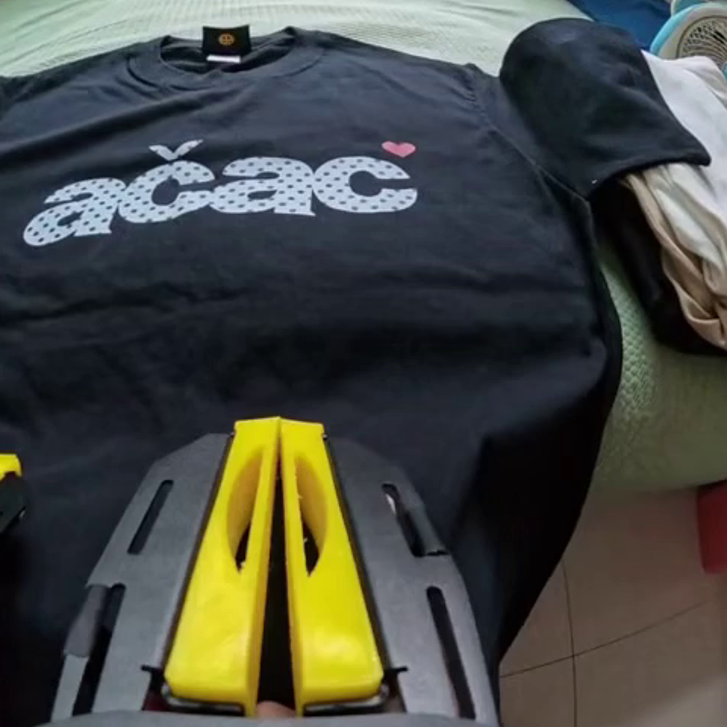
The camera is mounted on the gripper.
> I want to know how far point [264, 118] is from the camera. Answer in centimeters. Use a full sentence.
The z-distance from the camera to point [264, 118] is 35.4 cm.
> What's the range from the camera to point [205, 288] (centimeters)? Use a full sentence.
The camera sees point [205, 288] at a depth of 25.1 cm.
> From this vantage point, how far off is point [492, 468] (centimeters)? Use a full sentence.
The camera is separated from point [492, 468] by 22.4 cm.
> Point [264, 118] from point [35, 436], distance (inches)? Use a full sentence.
Point [35, 436] lies at a distance from point [264, 118] of about 12.8 in.
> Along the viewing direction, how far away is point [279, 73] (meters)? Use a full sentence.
The range from the camera to point [279, 73] is 0.400 m.
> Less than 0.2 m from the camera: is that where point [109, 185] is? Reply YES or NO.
NO
